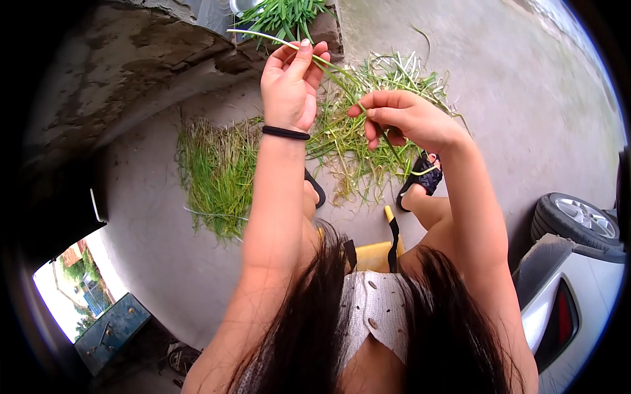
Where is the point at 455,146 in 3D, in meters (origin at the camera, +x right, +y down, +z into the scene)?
(0.147, -0.056, 0.186)

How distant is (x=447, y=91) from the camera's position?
1.906ft

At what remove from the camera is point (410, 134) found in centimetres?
20.0

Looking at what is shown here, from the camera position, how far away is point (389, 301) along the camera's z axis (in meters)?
0.25

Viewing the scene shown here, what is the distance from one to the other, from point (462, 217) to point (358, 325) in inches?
7.44

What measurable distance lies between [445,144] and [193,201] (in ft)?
3.70

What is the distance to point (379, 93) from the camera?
21.7 centimetres

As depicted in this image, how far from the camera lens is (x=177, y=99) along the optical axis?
667 millimetres

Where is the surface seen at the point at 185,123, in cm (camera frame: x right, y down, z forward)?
(-72.8, -38.3, 81.5)

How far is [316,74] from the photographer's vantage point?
219mm

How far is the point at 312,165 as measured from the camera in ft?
2.51

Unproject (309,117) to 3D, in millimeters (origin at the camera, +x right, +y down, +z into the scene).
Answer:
(-18, -92, 221)

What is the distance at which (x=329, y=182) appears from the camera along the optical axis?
2.534 feet

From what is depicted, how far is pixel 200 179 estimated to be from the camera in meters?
0.84
